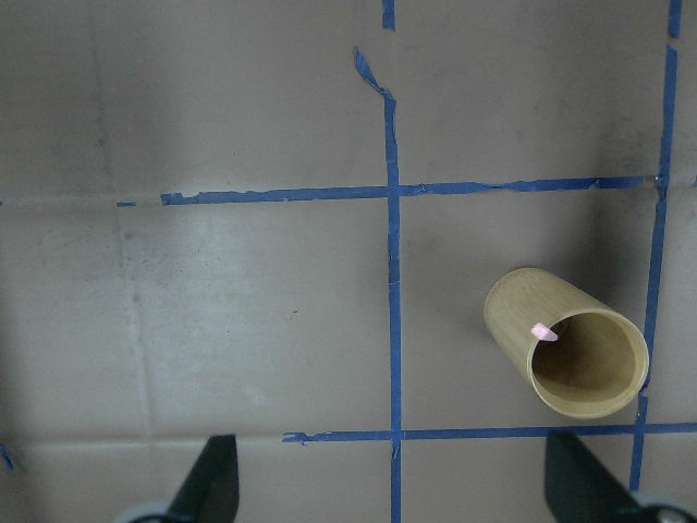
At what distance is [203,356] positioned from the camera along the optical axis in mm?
483

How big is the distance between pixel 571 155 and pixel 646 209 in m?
0.085

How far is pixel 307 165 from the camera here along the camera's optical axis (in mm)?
443

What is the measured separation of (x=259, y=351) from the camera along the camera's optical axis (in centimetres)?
48.0

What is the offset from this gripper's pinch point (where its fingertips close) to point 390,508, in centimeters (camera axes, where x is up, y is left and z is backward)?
(-19.4, -2.6, -35.2)

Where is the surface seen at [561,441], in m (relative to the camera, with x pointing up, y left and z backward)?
(-0.050, -0.056, -0.136)

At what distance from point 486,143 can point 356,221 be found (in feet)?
0.432

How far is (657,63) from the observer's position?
1.377 ft

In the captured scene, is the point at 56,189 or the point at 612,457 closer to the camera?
the point at 56,189

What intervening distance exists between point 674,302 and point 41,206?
58.5 centimetres

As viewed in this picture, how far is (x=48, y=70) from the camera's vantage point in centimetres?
43.1

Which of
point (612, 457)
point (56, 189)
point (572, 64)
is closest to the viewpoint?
point (572, 64)

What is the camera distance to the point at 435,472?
50.2 cm

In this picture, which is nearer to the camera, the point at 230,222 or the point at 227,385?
the point at 230,222

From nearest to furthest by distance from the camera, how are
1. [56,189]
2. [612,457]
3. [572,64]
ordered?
1. [572,64]
2. [56,189]
3. [612,457]

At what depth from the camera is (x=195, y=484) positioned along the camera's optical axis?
0.383 ft

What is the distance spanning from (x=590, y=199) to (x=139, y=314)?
1.396ft

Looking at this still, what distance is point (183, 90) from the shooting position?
432mm

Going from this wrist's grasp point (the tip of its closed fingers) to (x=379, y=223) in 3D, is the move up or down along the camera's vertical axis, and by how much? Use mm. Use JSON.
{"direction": "up", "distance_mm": 91}

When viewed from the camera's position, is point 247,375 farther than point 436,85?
Yes

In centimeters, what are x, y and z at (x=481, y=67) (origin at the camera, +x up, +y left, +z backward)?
(16.1, -10.7, -42.3)

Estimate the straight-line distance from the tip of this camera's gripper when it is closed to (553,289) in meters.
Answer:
0.270

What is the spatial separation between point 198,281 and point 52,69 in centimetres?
22.1

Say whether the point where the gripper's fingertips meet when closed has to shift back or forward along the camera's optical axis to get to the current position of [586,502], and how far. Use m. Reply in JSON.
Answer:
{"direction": "back", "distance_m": 0.039}

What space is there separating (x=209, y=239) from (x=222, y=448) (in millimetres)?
346

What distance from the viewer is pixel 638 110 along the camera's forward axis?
0.428 meters

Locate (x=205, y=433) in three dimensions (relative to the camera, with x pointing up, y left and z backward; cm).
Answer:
(-17.3, 14.8, -49.9)
